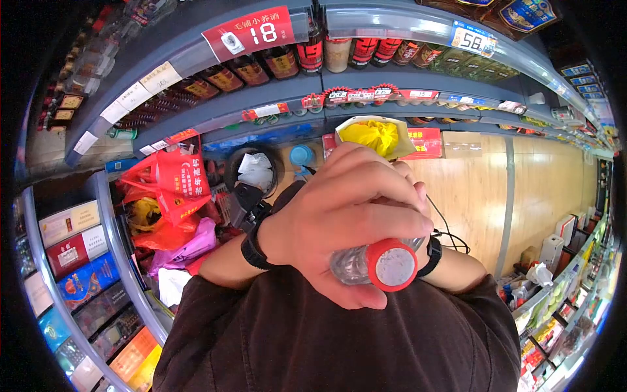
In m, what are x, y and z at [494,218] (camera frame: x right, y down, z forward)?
(1.775, 0.184, 1.477)

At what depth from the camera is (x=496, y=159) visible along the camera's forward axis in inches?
53.25

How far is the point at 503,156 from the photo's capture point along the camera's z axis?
4.406ft

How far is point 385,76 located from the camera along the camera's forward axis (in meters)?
0.475

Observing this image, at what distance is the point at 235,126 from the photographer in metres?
0.854

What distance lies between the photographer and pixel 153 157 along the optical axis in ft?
2.066

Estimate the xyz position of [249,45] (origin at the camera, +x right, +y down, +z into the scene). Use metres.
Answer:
(-0.088, -0.193, 0.184)

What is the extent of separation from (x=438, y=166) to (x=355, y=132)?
99.5cm

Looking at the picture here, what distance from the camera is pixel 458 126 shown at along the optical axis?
3.934ft

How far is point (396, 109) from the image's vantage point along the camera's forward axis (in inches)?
33.57

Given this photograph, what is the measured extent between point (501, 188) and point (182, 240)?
2550 mm

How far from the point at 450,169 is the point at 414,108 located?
840 mm

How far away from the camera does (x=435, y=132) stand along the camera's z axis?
1.042 metres

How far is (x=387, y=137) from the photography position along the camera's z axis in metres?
0.789

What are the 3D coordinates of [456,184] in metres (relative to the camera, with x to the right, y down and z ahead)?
(1.161, -0.143, 1.439)

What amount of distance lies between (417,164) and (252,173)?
1201 millimetres

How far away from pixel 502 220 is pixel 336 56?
7.551 ft

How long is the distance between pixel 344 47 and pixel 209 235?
32.90 inches
